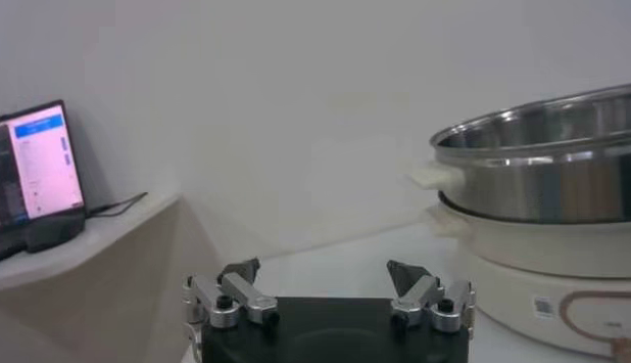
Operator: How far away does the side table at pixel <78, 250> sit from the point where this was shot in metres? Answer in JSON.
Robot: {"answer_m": 0.469}
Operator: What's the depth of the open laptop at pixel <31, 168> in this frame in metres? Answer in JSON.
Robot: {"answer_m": 0.724}
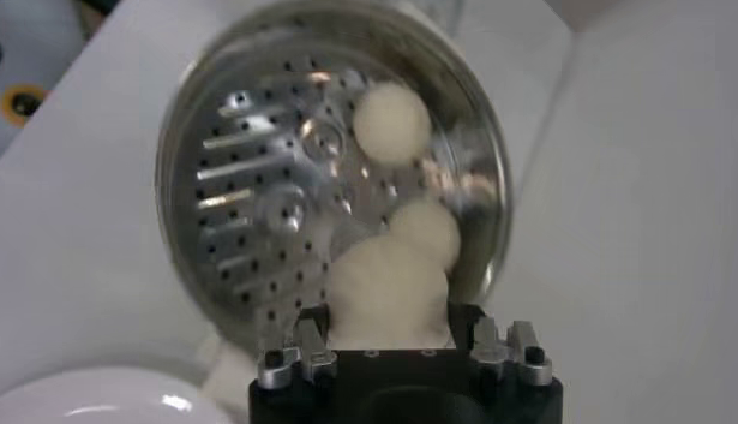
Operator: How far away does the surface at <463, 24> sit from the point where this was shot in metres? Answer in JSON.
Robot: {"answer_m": 0.649}
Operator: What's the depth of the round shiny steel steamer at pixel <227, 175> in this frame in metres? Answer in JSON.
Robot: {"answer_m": 0.331}
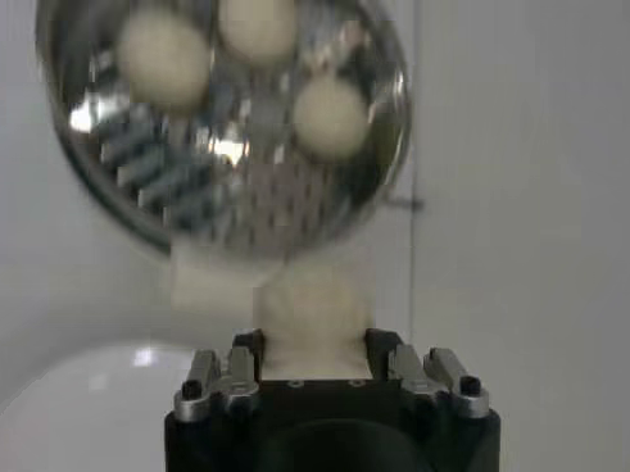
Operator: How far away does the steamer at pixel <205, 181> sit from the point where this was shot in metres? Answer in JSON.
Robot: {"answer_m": 0.369}
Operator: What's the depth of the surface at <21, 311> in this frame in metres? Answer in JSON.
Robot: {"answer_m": 0.416}
